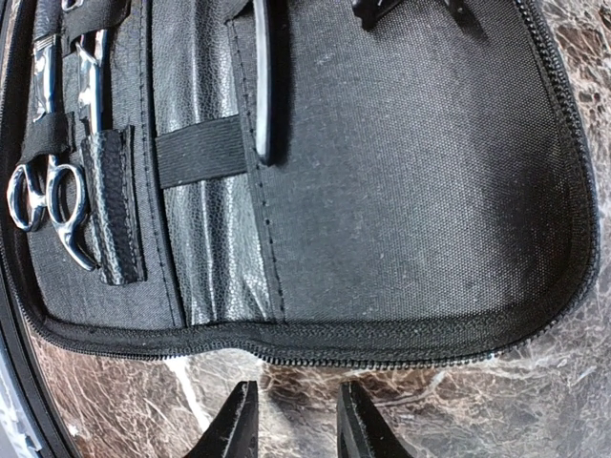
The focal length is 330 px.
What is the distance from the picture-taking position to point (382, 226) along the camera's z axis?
0.079 m

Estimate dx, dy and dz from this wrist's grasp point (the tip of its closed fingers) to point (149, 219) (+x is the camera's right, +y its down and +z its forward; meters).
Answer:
(-0.048, -0.055, 0.005)

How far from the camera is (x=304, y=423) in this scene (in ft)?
0.325

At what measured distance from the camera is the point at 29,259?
0.116m

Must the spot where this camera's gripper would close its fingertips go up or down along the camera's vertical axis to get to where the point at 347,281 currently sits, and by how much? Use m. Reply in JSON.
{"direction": "up", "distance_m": 0.039}

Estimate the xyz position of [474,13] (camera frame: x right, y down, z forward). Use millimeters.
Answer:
(47, -58, 65)

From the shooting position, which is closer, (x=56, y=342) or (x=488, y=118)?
(x=488, y=118)

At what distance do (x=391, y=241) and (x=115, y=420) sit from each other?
150 mm

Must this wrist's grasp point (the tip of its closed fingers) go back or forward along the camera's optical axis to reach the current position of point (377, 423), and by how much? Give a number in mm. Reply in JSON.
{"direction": "back", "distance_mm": 26}

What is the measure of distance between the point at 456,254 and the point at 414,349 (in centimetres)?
2.5

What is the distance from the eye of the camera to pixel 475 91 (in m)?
0.069

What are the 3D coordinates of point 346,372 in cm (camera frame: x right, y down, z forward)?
(1.5, 4.4, 9.4)

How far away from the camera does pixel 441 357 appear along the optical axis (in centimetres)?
6.4

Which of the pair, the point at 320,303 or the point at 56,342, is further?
the point at 56,342

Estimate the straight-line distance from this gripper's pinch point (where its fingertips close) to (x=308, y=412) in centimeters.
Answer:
1.1

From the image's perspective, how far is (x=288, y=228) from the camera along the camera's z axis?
86 millimetres

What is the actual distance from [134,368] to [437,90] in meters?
0.145

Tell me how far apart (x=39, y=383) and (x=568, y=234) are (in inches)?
10.00

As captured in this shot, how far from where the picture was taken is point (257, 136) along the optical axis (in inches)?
3.34

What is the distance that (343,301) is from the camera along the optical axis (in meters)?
0.082

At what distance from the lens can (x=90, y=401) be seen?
0.127 m

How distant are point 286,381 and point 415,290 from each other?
2.10 inches

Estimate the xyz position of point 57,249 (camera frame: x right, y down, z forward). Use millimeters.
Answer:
(-101, 8, 113)

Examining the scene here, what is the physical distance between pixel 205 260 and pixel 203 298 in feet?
0.040
